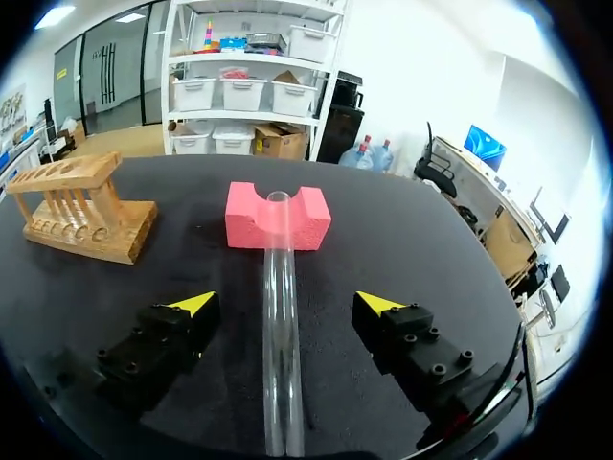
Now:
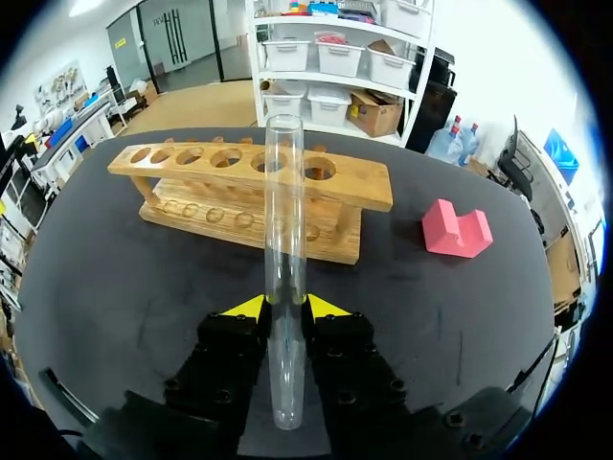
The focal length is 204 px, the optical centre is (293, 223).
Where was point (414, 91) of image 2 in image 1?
[317, 117]
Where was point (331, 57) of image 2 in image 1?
[235, 92]
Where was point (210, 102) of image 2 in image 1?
[129, 146]
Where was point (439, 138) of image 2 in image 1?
[347, 158]
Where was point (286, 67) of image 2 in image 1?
[193, 106]
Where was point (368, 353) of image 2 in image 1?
on the gripper
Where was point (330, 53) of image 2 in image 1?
[234, 88]
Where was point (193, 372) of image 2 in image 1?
on the gripper
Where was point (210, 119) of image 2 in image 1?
hidden
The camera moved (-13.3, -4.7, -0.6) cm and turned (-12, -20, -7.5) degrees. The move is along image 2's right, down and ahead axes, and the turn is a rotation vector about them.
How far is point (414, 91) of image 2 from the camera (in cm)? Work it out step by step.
Same point in image 1: (317, 117)
Lens distortion: too large to triangulate
Depth ~ 101.2 cm
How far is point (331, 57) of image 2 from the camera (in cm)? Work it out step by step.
Same point in image 1: (235, 92)
Lens distortion: too large to triangulate
Depth ~ 90.1 cm
